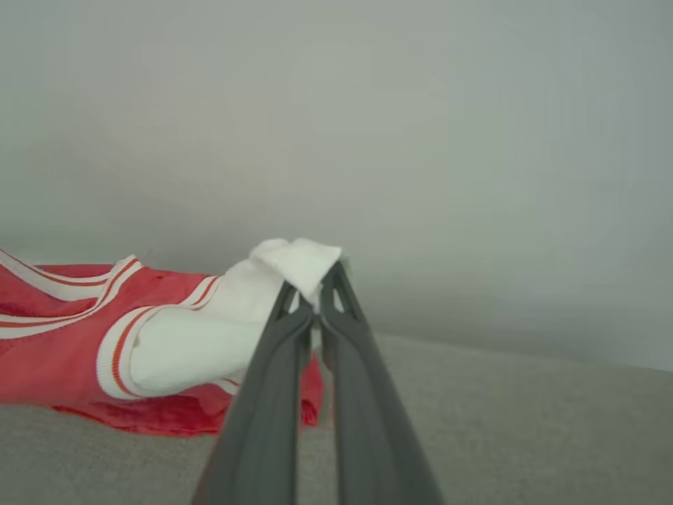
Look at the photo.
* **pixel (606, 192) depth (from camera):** 313 millimeters
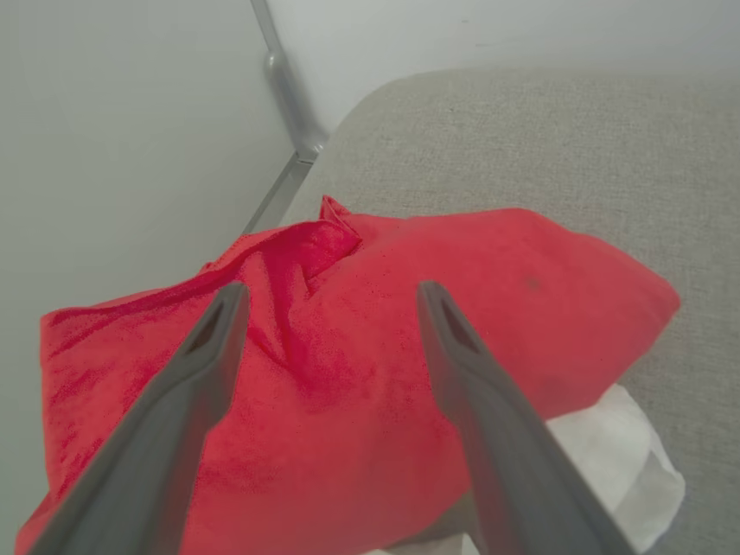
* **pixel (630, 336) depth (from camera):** 162 millimeters
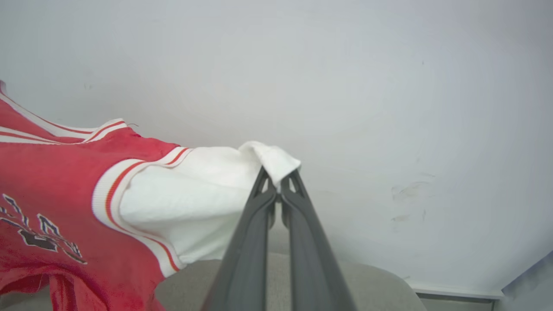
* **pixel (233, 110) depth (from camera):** 426 millimeters
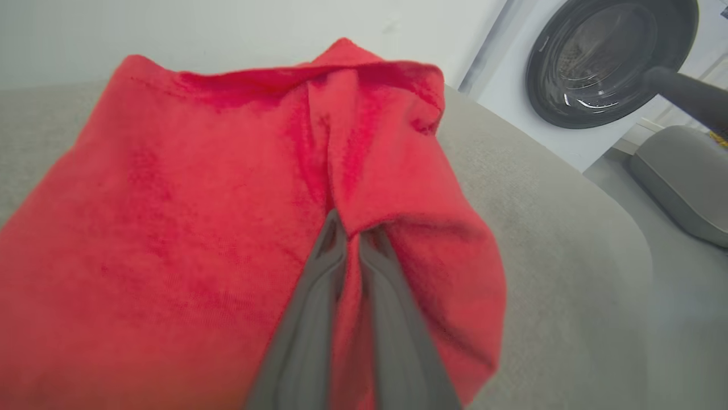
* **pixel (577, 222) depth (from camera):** 311 millimeters
